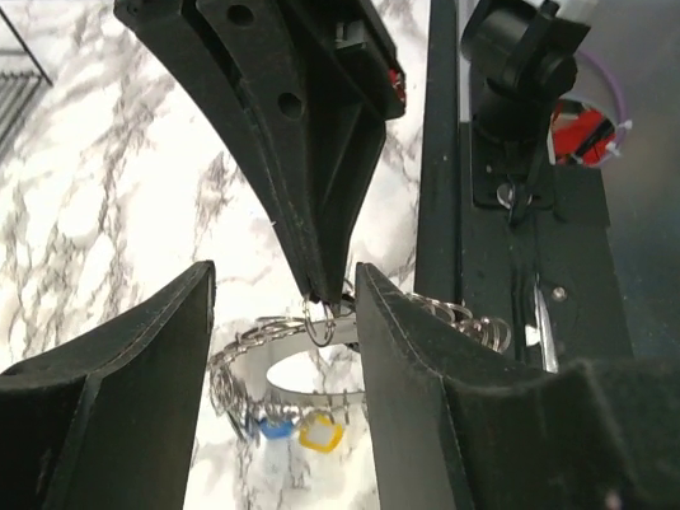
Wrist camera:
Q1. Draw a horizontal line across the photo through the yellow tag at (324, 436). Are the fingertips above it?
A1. yes

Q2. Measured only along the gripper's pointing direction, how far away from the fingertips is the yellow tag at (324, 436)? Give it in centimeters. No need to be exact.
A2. 2 centimeters

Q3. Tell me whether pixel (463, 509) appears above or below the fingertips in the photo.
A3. below

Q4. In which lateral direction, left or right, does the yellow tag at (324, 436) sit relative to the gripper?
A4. right

